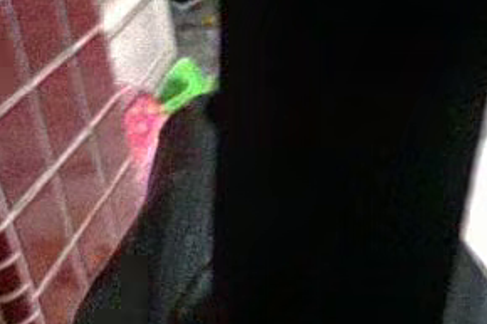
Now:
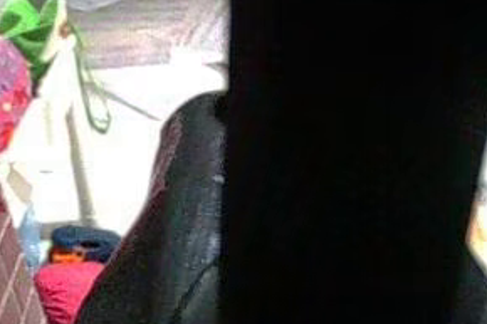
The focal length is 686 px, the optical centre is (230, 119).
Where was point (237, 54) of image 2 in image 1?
on the gripper
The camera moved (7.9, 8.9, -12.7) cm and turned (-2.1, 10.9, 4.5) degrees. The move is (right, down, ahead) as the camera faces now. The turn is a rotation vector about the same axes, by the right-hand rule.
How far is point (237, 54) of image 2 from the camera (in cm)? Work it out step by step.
Same point in image 1: it moves with the camera, so can't triangulate
Estimated depth ≈ 5.8 cm
